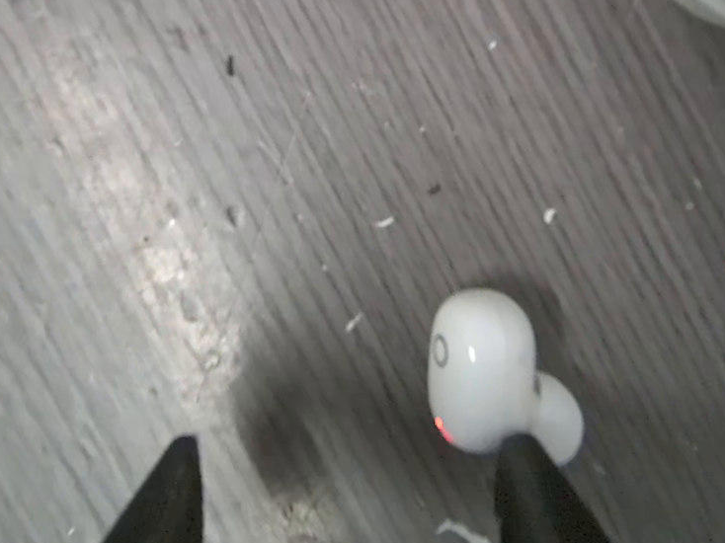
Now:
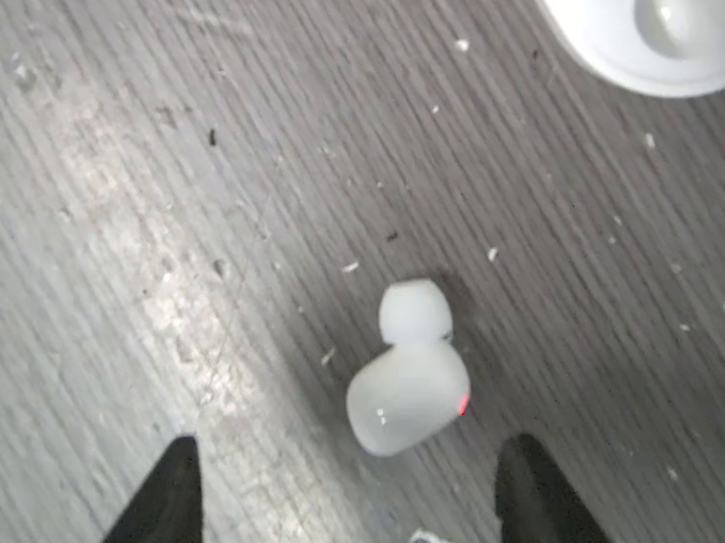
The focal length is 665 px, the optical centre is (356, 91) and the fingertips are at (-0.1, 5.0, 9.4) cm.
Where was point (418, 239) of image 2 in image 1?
[464, 194]
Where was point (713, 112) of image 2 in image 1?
out of view
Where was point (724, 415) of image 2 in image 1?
out of view
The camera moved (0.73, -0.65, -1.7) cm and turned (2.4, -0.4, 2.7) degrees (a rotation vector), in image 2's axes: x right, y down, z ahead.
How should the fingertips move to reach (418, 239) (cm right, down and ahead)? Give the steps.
Same point in image 1: (464, 194)
Lens distortion: small
Corrected for the turn = (464, 194) rotated by (-2.4, 0.4, -2.7) degrees = (475, 217)
Parallax in x = 475 − 418 = 57 px
Pixels from centre = 475 − 356 = 119 px
Depth = (focal length × move right − pixels from centre × move ahead) / parallax = (665 × 0.73 − 119 × (-1.7)) / 57 = (485.45 − (-202.3)) / 57 = 687.75 / 57 = 12.1 cm
Right of the camera ≈ 1.1 cm
Down from the camera ≈ 2.5 cm
From the fingertips = (right, down, depth) − fingertips = (1.1, 2.5, 12.1) − (-0.1, 5.0, 9.4) = (1.2, -2.5, 2.7) cm
Between the fingers? no
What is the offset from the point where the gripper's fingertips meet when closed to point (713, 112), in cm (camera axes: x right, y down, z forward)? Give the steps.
Same point in image 1: out of view, so can't triangulate
Depth by eye ≈ 11.8 cm
Right of the camera = (x − centre x) × depth / focal length = (713 − 356) × 11.8 / 665 = 6.3 cm
Down from the camera = (y − centre y) × depth / focal length = (112 − 91) × 11.8 / 665 = 0.4 cm
From the fingertips = (right, down, depth) − fingertips = (6.3, 0.4, 11.8) − (-0.1, 5.0, 9.4) = (6.4, -4.6, 2.4) cm
Between the fingers? no
